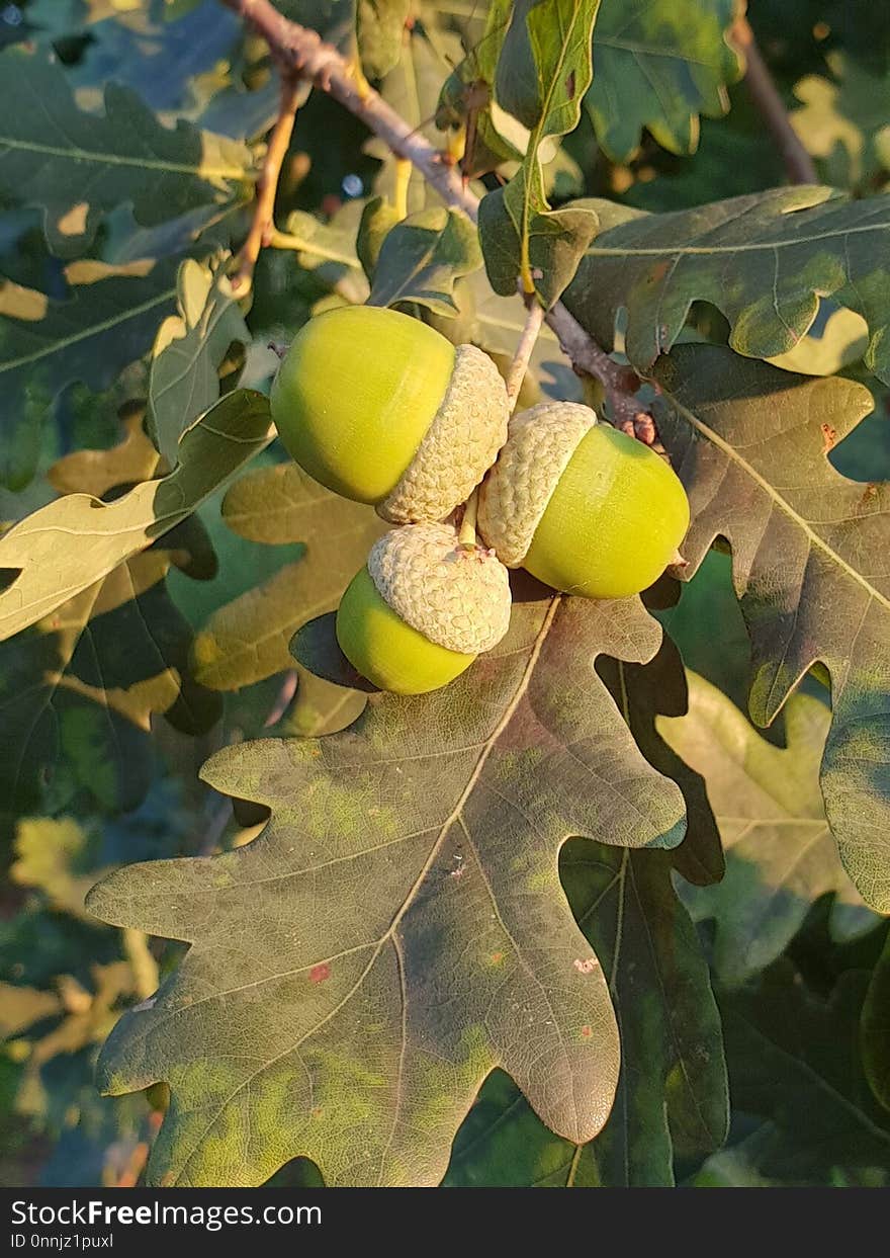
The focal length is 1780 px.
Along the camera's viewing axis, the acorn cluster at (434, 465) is 204 mm out.
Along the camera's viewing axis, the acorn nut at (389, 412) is 201 mm out.
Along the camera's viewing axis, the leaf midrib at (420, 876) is 216 mm out.
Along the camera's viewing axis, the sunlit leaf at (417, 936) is 211 mm out.
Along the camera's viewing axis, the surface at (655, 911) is 253 mm out.
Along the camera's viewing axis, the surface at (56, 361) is 301 mm out.
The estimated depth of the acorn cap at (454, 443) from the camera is 204 mm.
